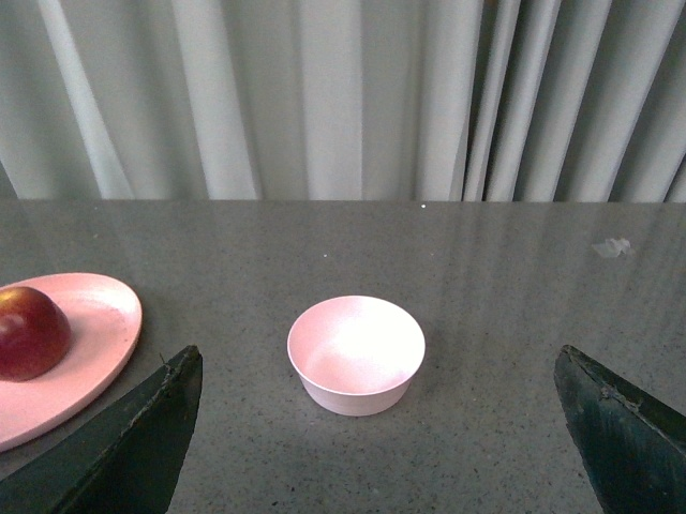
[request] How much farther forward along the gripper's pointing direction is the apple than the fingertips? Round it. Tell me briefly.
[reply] Approximately 21 centimetres.
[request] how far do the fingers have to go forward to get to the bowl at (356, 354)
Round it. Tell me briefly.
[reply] About 24 centimetres.
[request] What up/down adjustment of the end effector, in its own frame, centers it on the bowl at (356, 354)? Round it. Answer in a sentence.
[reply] The gripper should go 22 centimetres down.
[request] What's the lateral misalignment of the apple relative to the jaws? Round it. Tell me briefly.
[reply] About 28 centimetres to the left, I think.
